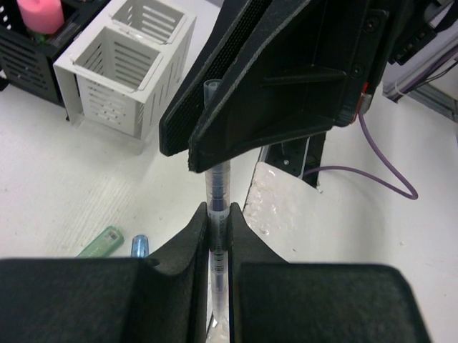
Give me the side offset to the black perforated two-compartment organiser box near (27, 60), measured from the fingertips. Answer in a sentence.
In the left-right direction, the black perforated two-compartment organiser box is displaced from the claw by 24.0 centimetres to the left.

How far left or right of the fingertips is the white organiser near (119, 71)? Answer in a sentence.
In the left-right direction, the white organiser near (119, 71) is displaced from the claw by 15.8 centimetres to the left.

